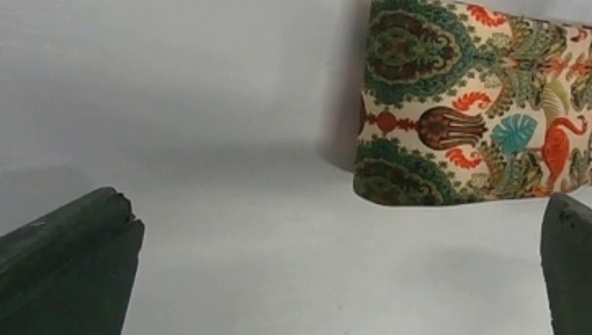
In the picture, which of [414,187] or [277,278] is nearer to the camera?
[414,187]

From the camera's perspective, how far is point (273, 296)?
21.6 centimetres

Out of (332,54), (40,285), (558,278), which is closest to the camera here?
(40,285)

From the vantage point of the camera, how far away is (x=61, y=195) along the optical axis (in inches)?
6.79

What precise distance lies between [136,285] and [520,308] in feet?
0.551

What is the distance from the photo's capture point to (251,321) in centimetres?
21.5

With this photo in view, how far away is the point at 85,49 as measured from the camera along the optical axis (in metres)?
0.164

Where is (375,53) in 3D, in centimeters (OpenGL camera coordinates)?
(2.1, 3.1, -18.8)

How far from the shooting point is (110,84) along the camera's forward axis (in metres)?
0.170

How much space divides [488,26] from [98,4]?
3.81 inches

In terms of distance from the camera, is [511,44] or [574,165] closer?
[511,44]

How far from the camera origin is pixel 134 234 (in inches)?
5.97

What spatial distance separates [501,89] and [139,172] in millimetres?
96

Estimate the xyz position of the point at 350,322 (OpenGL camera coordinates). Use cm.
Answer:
(1.9, -5.1, -23.8)

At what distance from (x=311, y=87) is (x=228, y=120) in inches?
1.05

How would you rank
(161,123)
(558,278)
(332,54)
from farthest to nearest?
(332,54), (161,123), (558,278)

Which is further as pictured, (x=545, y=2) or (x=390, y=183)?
(x=545, y=2)

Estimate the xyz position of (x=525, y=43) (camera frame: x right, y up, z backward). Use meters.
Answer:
(0.063, 0.034, -0.188)

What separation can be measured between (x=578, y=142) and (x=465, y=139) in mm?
48

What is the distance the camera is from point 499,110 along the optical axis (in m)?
0.187

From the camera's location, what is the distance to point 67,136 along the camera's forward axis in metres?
0.169

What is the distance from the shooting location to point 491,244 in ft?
0.870

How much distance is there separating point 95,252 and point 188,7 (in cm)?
7.0
